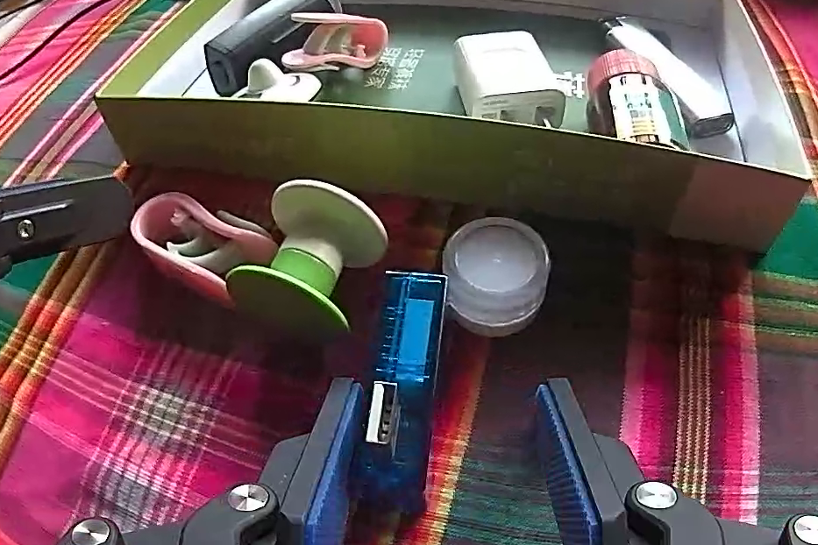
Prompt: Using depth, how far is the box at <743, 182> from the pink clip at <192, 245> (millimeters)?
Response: I'd say 159 mm.

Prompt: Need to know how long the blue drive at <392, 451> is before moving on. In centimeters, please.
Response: 5.6 cm, roughly.

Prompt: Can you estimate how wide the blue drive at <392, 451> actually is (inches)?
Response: Close to 0.6 in.

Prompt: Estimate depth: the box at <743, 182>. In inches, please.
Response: The camera is 5.2 in from the box at <743, 182>.

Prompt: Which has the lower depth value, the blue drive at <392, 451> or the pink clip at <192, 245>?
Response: The blue drive is closer to the camera.

